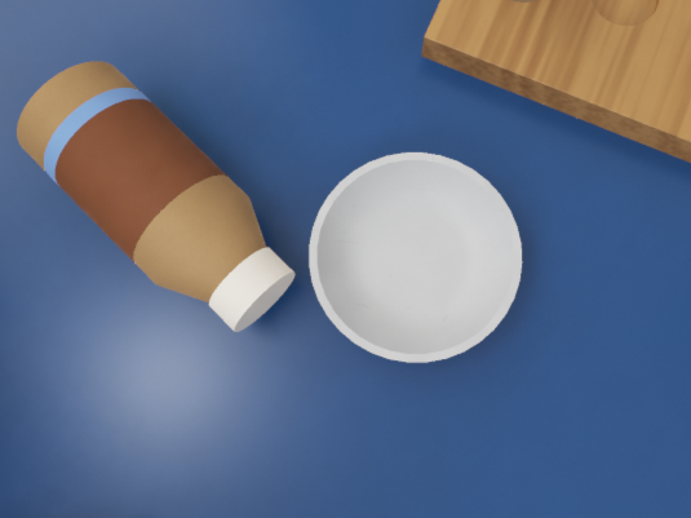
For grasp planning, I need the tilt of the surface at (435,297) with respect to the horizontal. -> 0 degrees
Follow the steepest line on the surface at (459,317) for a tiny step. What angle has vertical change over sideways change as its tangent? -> 40 degrees
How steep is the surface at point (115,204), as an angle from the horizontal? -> 31 degrees
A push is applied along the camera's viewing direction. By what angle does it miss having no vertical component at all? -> 80 degrees
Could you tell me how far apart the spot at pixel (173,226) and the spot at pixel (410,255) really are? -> 92mm
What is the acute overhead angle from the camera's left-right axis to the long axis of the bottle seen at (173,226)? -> 45 degrees
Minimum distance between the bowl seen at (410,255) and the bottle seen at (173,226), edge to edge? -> 6mm
